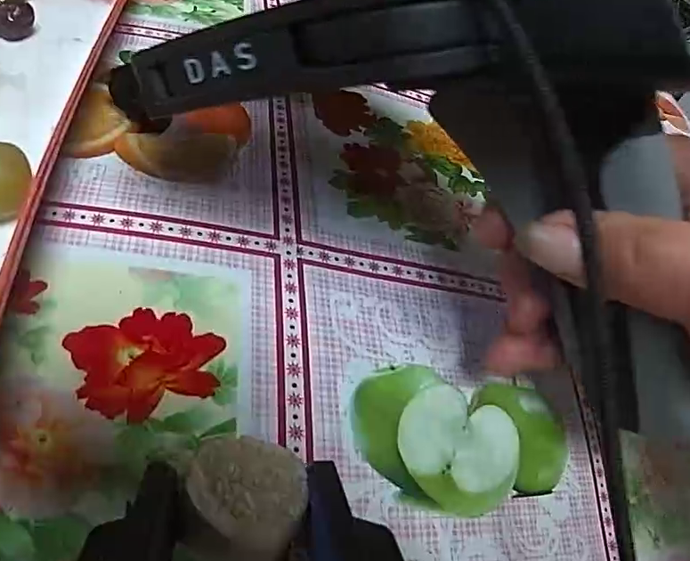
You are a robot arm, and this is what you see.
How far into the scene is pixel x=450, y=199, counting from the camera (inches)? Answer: 9.2
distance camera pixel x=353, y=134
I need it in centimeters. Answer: 23.3
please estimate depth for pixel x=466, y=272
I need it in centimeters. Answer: 20.9
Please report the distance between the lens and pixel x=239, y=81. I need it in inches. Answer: 4.2
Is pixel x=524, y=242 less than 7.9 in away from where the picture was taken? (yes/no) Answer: Yes
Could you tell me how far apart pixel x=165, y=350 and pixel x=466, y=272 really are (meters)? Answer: 0.120
